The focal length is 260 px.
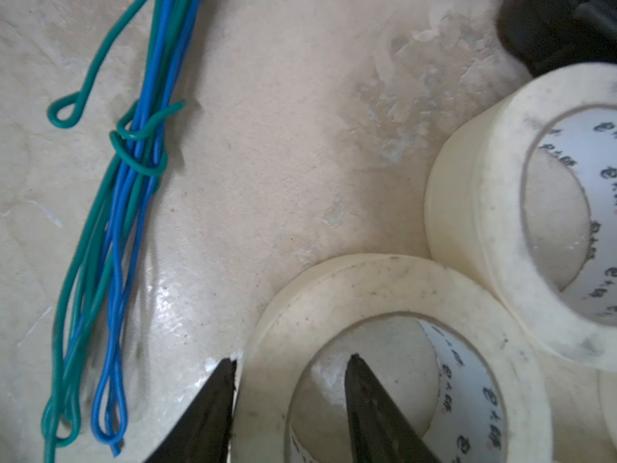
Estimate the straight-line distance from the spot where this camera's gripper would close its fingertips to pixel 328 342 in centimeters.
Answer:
1.8

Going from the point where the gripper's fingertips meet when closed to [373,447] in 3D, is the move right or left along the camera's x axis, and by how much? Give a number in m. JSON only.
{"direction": "right", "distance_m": 0.023}

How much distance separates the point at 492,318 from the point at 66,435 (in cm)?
18.1

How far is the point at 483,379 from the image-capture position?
0.337ft

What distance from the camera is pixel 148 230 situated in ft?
0.383

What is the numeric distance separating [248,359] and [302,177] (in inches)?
3.12

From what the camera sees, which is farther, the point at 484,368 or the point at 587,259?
the point at 587,259

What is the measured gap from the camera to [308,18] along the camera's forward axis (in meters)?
0.133

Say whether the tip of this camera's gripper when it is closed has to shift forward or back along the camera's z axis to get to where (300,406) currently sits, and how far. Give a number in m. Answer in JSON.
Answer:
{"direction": "forward", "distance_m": 0.027}

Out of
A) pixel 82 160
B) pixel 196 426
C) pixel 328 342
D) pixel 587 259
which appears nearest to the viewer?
pixel 196 426

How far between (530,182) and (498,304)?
0.267 ft

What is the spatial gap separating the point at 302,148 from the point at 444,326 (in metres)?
0.094

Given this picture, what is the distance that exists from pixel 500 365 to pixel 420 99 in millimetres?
117

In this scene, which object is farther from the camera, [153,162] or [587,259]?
[587,259]

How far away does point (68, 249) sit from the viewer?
110mm

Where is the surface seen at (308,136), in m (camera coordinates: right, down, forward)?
(-0.001, -0.045, 0.130)

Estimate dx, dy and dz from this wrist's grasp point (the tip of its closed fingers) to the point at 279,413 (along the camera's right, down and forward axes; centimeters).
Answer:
(-0.5, 0.7, -1.0)

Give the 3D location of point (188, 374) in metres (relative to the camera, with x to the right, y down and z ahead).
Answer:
(-0.056, 0.061, 0.117)

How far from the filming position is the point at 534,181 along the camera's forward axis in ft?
0.471

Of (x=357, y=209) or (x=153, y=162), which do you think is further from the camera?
(x=357, y=209)

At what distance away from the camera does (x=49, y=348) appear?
10.8cm

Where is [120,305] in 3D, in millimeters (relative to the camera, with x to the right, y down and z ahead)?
(-75, 27, 99)

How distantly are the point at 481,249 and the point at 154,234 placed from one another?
138mm

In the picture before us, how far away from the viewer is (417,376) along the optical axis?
0.131m

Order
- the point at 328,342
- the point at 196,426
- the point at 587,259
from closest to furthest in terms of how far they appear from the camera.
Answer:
1. the point at 196,426
2. the point at 328,342
3. the point at 587,259

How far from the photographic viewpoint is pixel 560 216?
0.145 m

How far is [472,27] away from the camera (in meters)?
0.142
